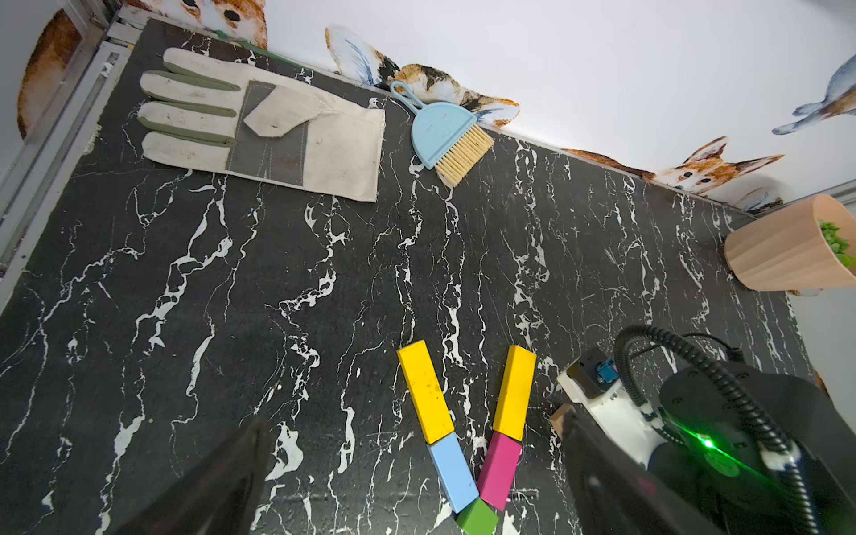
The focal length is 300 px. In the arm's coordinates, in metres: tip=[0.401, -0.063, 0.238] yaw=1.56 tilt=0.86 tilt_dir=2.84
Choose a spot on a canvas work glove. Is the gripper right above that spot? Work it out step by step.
Canvas work glove: pixel (236, 119)
Spot straight below the gripper: (346, 394)
Gap right in the picture ~ -0.142 m
Gap up in the picture ~ 0.265 m
Picture right, in the arm's axes = (cos(yaw), sin(yaw)) = (cos(1.56), sin(1.56)) = (0.011, 1.000)
Picture up, in the arm's axes = (-sin(yaw), cos(yaw)) = (-1.000, 0.011)
Move = gap right * picture right + gap up * picture up = -0.142 * (0.011, 1.000) + 0.265 * (-1.000, 0.011) = (-0.267, -0.139) m
Goal = tip + move = (0.401, -0.063) + (-0.267, -0.139) = (0.134, -0.202) m
Distance to move = sqrt((-0.267)**2 + (-0.139)**2) = 0.301 m
Lined up (within 0.02 m)? 0.301 >= 0.02, so no
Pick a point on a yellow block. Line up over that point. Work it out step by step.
Yellow block: pixel (426, 394)
Spot straight below the gripper: (346, 394)
Gap right in the picture ~ 0.077 m
Gap up in the picture ~ -0.001 m
Picture right, in the arm's axes = (cos(yaw), sin(yaw)) = (cos(1.56), sin(1.56)) = (0.011, 1.000)
Picture up, in the arm's axes = (-sin(yaw), cos(yaw)) = (-1.000, 0.011)
Move = gap right * picture right + gap up * picture up = 0.077 * (0.011, 1.000) + (-0.001) * (-1.000, 0.011) = (0.002, 0.077) m
Goal = tip + move = (0.401, -0.063) + (0.002, 0.077) = (0.403, 0.014) m
Distance to move = sqrt(0.002**2 + 0.077**2) = 0.077 m
Already lined up (within 0.02 m)? 0.077 >= 0.02, so no
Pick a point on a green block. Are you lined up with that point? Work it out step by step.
Green block: pixel (477, 519)
Spot straight below the gripper: (346, 394)
Gap right in the picture ~ 0.128 m
Gap up in the picture ~ -0.104 m
Picture right, in the arm's axes = (cos(yaw), sin(yaw)) = (cos(1.56), sin(1.56)) = (0.011, 1.000)
Picture up, in the arm's axes = (-sin(yaw), cos(yaw)) = (-1.000, 0.011)
Move = gap right * picture right + gap up * picture up = 0.128 * (0.011, 1.000) + (-0.104) * (-1.000, 0.011) = (0.105, 0.127) m
Goal = tip + move = (0.401, -0.063) + (0.105, 0.127) = (0.506, 0.064) m
Distance to move = sqrt(0.105**2 + 0.127**2) = 0.165 m
Lined up (within 0.02 m)? 0.165 >= 0.02, so no
